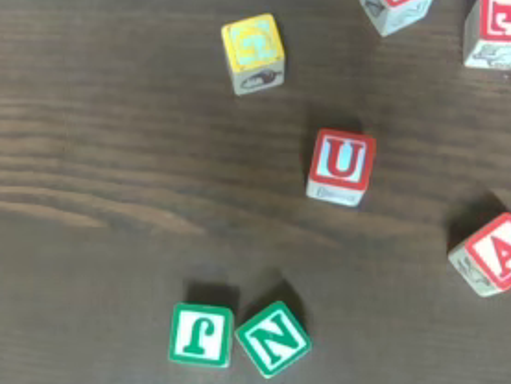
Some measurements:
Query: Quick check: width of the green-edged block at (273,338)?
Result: 30 mm
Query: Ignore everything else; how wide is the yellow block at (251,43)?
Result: 30 mm
